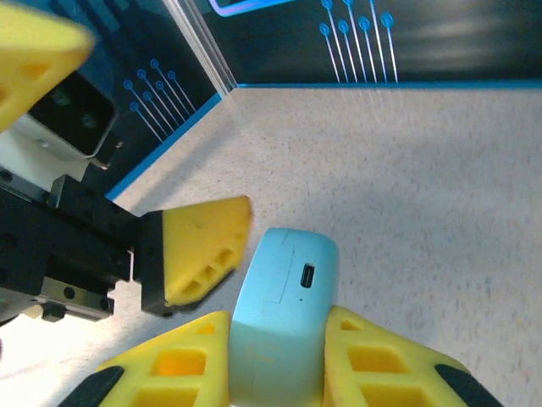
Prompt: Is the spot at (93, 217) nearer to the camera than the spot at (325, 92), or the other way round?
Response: the spot at (93, 217)

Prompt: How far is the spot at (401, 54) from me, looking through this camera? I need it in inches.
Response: 19.1 inches

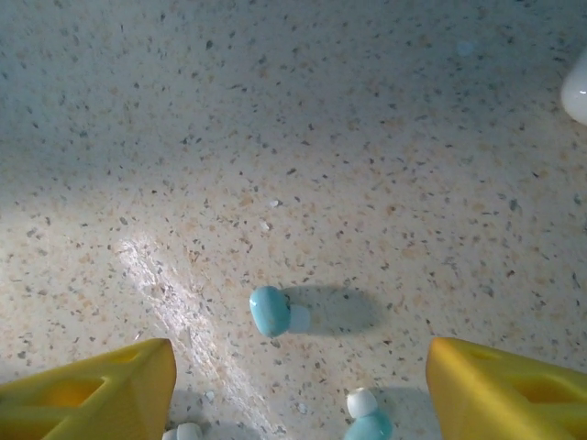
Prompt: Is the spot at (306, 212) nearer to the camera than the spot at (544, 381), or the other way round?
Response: the spot at (544, 381)

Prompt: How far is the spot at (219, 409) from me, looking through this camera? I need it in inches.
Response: 6.3 inches

